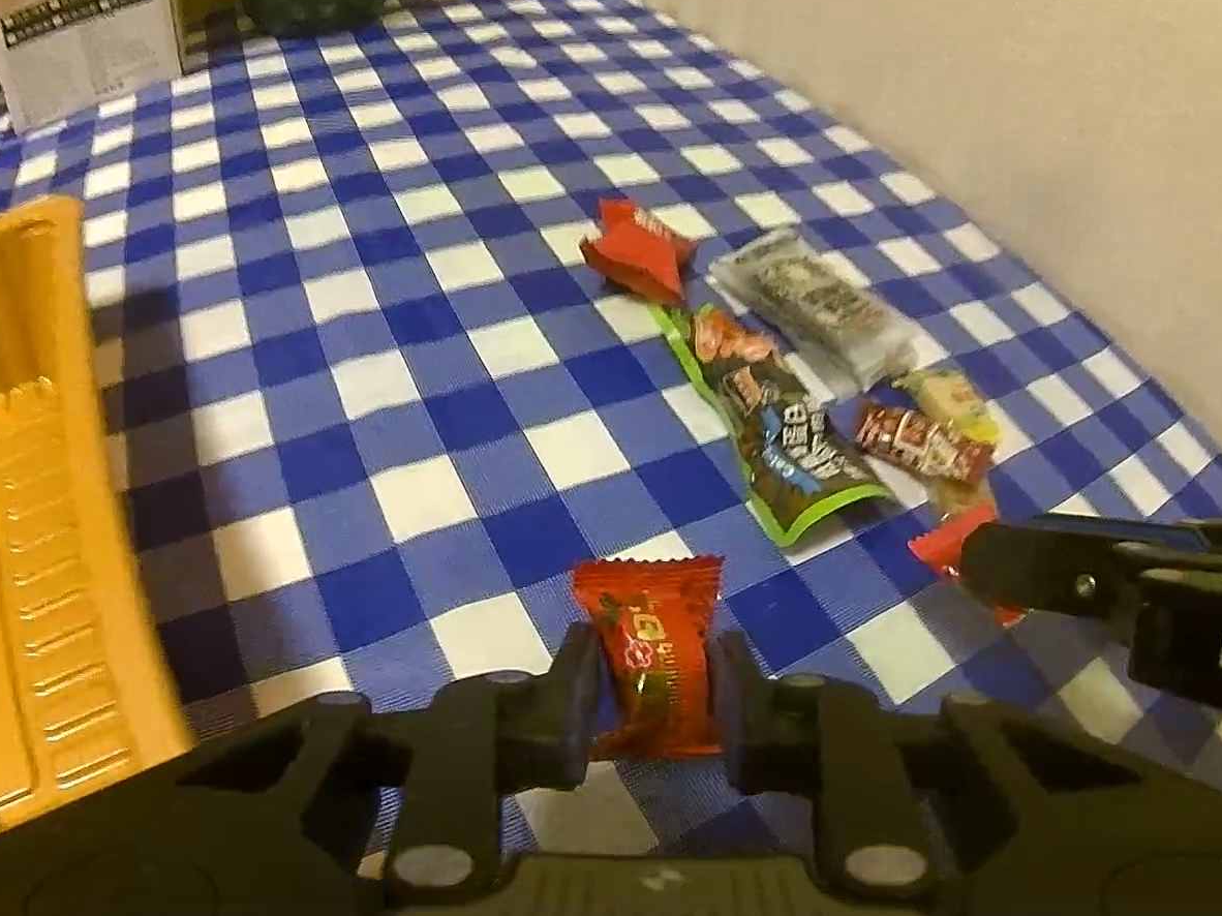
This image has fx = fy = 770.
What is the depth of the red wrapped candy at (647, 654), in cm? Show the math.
Real span ≈ 4.1 cm
Endpoints: (647, 560), (647, 759)
Span in the image = 759 - 560 = 199 px
Depth = focal length × real span / span in the image = 770 × 4.1 / 199 = 15.9 cm
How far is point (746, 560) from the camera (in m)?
0.241
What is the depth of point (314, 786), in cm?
6.9
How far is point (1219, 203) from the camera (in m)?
0.293
